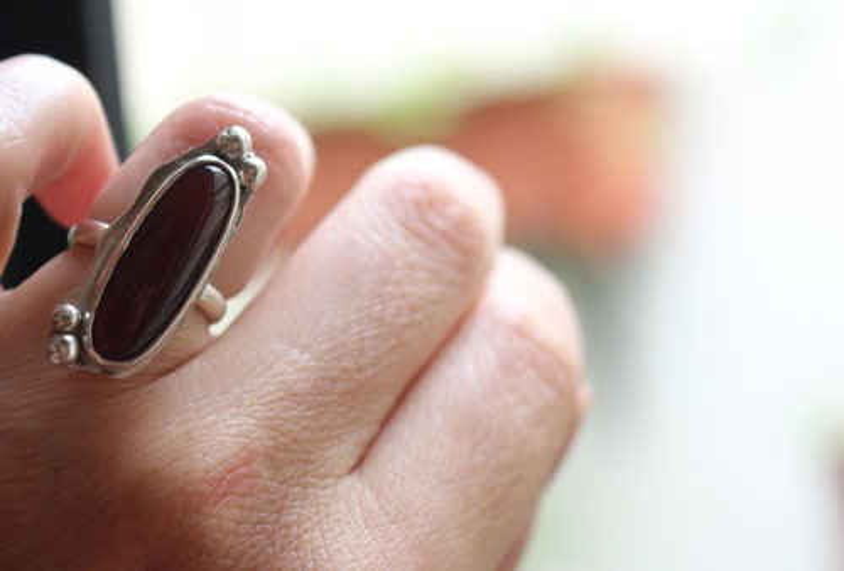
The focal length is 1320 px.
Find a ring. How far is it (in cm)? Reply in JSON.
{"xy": [156, 259], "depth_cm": 14.6}
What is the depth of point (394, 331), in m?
0.164
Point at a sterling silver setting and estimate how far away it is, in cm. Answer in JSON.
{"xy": [119, 240], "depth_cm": 14.5}
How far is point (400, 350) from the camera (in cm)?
16.5
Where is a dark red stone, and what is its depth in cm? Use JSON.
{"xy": [162, 262], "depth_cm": 14.6}
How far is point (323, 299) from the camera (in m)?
0.162
